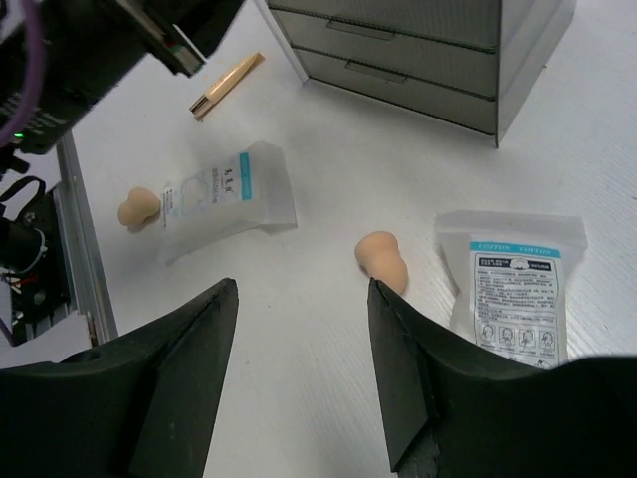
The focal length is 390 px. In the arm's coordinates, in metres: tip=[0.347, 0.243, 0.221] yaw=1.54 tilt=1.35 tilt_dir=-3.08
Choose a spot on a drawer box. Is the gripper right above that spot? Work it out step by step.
Drawer box: at (429, 51)
Going straight down, the gripper lands at: (398, 364)
Error right in the picture ≈ 0.061 m
Error up in the picture ≈ 0.223 m
Picture right, in the arm's axes = (cos(yaw), sin(yaw)) = (cos(1.54), sin(1.54)) = (0.031, 1.000)
Picture up, in the arm's axes = (-sin(yaw), cos(yaw)) = (-1.000, 0.031)
Move = error right * picture right + error up * picture up = 0.061 * (0.031, 1.000) + 0.223 * (-1.000, 0.031) = (-0.221, 0.068) m
Goal = tip + move = (0.347, 0.243) + (-0.221, 0.068) = (0.126, 0.311) m
Length of the move = sqrt((-0.221)^2 + 0.068^2) = 0.231 m
Lined up (within 0.02 m)? 0.231 >= 0.02, so no
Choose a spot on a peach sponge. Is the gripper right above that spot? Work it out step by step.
Peach sponge: at (382, 262)
Going straight down, the gripper lands at: (398, 364)
Error right in the picture ≈ -0.001 m
Error up in the picture ≈ 0.079 m
Picture right, in the arm's axes = (cos(yaw), sin(yaw)) = (cos(1.54), sin(1.54)) = (0.031, 1.000)
Picture up, in the arm's axes = (-sin(yaw), cos(yaw)) = (-1.000, 0.031)
Move = error right * picture right + error up * picture up = -0.001 * (0.031, 1.000) + 0.079 * (-1.000, 0.031) = (-0.079, 0.001) m
Goal = tip + move = (0.347, 0.243) + (-0.079, 0.001) = (0.268, 0.244) m
Length of the move = sqrt((-0.079)^2 + 0.001^2) = 0.079 m
Lined up (within 0.02 m)? 0.079 >= 0.02, so no
